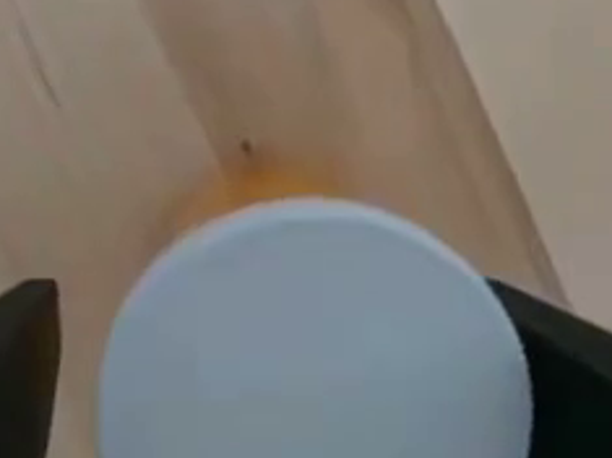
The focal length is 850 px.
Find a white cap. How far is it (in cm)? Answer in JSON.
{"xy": [316, 404], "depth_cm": 8.1}
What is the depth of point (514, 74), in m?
0.145
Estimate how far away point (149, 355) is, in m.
0.080
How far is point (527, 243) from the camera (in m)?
0.148
